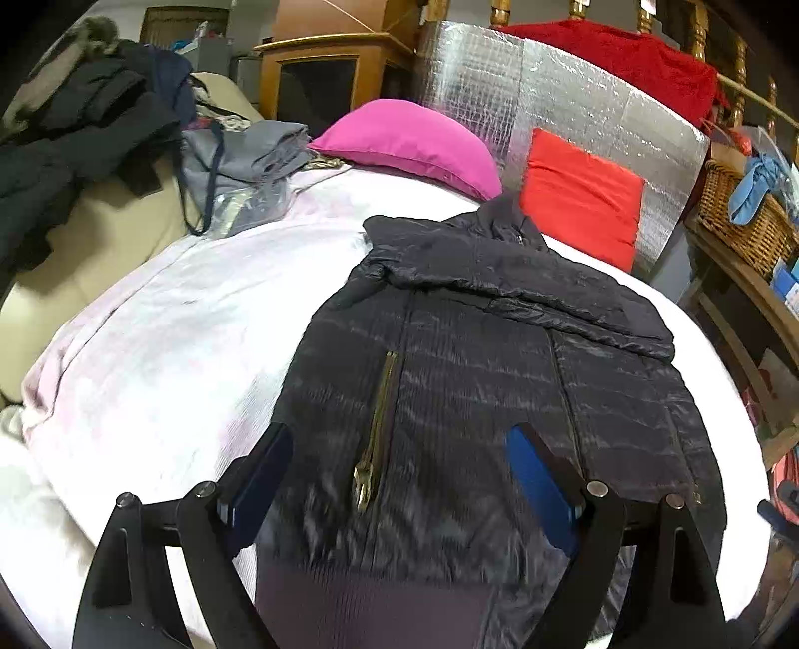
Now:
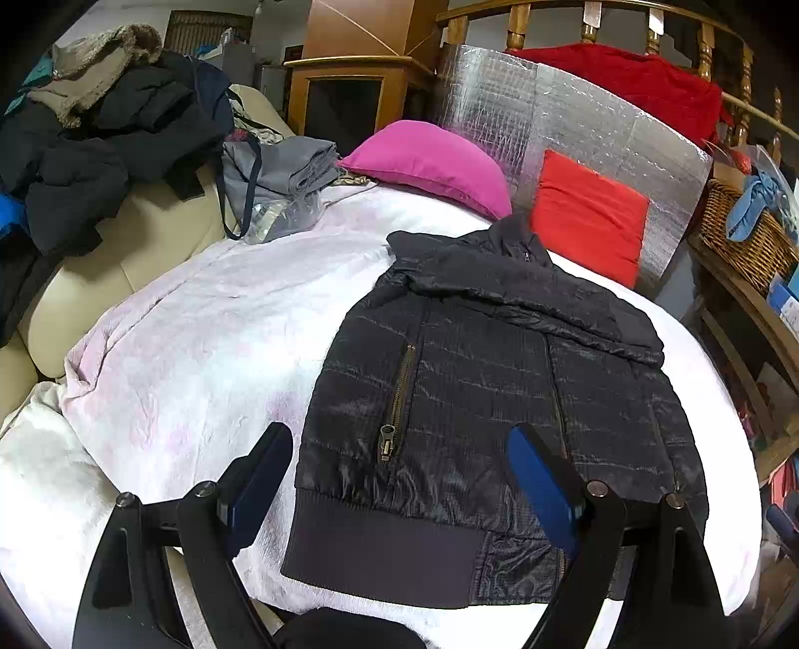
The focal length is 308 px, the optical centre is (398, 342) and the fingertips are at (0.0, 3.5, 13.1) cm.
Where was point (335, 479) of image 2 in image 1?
[299, 539]
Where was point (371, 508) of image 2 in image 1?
[347, 572]
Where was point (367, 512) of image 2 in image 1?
[342, 577]
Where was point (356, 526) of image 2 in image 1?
[329, 597]
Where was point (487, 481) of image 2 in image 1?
[491, 528]
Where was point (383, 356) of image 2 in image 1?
[357, 369]
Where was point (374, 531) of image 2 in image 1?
[354, 599]
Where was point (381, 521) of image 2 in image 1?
[361, 586]
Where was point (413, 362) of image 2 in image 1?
[394, 375]
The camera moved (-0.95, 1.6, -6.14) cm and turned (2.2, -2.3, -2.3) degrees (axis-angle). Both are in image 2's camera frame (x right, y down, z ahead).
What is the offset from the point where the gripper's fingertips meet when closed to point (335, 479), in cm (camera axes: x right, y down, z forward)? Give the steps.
In image 1: (299, 539)
Lens distortion: too large to triangulate
Depth ≈ 20.3 cm
Right of the camera ≈ -4.6 cm
Down from the camera ≈ 9.9 cm
Offset = (right, down, depth) − fingertips = (-4.6, 9.9, 20.3) − (0.0, 3.5, 13.1) = (-4.6, 6.4, 7.2) cm
If I closed now, would that point be between the fingertips? no
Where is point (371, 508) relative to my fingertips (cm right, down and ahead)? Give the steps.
In image 1: (347, 572)
Lens distortion: too large to triangulate
Depth ≈ 19.6 cm
Right of the camera ≈ -1.9 cm
Down from the camera ≈ 11.8 cm
Offset = (right, down, depth) − fingertips = (-1.9, 11.8, 19.6) − (0.0, 3.5, 13.1) = (-1.9, 8.3, 6.5) cm
If I closed now, would that point be between the fingertips? no
